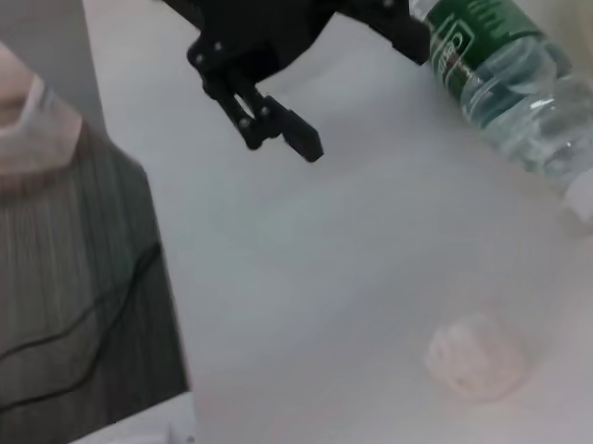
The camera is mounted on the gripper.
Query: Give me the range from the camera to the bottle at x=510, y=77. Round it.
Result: 32 cm
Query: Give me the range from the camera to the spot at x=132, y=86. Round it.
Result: 49 cm
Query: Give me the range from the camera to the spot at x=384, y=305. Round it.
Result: 34 cm
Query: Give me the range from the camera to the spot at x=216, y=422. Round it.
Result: 34 cm
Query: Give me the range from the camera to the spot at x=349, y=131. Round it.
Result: 40 cm
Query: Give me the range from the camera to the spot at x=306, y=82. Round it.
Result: 43 cm
